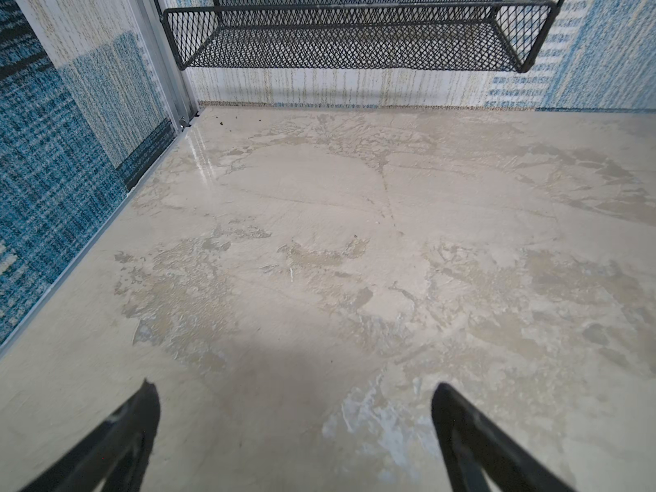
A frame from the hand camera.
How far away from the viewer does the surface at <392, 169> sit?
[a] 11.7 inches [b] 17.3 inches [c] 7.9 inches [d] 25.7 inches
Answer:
a
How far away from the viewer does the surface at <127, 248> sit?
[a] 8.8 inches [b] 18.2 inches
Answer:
a
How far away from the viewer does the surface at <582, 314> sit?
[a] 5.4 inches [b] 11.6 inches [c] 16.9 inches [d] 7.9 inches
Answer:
d
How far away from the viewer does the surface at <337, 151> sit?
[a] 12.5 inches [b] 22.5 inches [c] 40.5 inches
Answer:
a
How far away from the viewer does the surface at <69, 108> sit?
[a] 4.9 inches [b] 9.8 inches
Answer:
b
